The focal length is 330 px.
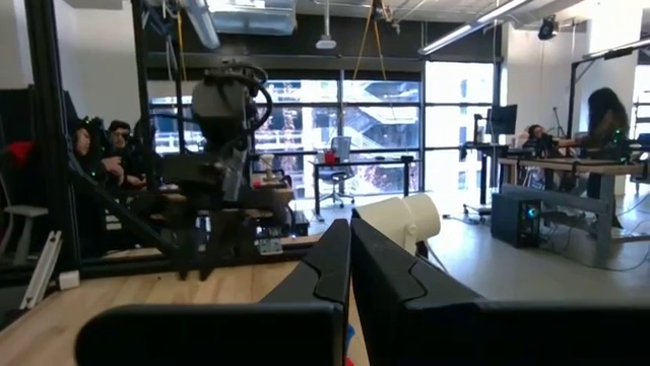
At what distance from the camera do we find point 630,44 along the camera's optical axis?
3.240 meters

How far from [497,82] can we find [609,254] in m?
2.763

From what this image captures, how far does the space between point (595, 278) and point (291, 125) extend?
343.9cm

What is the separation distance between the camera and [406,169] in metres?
4.533

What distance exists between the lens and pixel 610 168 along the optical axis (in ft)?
8.354

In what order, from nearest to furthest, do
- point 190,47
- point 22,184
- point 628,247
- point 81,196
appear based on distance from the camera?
point 81,196
point 22,184
point 628,247
point 190,47

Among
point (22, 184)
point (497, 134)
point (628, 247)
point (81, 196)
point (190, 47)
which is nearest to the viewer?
point (81, 196)

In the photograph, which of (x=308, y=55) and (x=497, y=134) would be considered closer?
(x=497, y=134)

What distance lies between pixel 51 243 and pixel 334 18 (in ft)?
13.972

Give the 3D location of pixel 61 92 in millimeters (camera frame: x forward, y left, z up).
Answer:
(656, 523, 176)

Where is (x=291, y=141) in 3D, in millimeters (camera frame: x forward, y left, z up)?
(4409, 409, 506)

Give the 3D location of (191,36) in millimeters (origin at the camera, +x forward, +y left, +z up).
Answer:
(3958, 1579, 1727)

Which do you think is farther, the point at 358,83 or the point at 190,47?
the point at 358,83

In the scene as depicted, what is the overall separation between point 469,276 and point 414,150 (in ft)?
7.875

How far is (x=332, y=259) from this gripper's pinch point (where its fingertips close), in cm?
3.4

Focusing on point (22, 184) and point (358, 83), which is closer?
point (22, 184)

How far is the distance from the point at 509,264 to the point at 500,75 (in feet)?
9.812

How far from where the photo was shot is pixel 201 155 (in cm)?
36.6

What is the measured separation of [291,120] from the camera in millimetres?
4381

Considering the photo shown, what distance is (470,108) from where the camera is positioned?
4671 mm

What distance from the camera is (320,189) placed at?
174.27 inches

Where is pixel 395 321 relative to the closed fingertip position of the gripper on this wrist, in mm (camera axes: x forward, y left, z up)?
(-46, -3, -9)

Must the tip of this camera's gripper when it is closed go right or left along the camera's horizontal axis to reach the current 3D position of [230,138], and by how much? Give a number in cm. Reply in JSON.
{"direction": "left", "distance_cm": 12.2}

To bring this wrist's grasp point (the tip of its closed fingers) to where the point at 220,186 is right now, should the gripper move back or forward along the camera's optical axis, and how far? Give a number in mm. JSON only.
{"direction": "forward", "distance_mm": 269}

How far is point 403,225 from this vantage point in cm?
61.8

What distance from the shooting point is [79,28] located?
326.7 centimetres

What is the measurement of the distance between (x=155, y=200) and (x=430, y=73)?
186.26 inches
